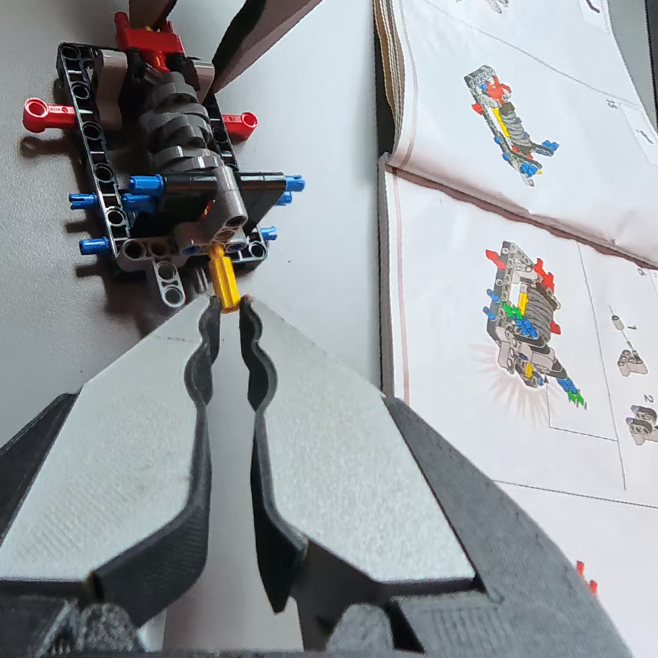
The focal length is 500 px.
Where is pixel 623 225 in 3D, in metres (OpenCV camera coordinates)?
(0.144, -0.052, 0.294)

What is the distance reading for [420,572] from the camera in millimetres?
67

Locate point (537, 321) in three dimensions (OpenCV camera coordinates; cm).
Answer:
(8.8, -0.2, 24.6)

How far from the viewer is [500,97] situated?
0.974 feet

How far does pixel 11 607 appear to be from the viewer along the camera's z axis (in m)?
0.053

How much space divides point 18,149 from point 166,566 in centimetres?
15.2

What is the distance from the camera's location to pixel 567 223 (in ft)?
0.908

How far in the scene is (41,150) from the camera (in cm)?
15.7

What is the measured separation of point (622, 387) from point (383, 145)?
0.156m

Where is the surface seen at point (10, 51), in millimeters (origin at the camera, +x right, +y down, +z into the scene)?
(-114, -99, 163)

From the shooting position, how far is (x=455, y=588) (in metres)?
0.067

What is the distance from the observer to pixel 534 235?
10.59 inches

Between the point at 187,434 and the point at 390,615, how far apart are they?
41mm

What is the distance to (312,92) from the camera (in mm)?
235

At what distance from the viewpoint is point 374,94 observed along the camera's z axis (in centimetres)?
25.7
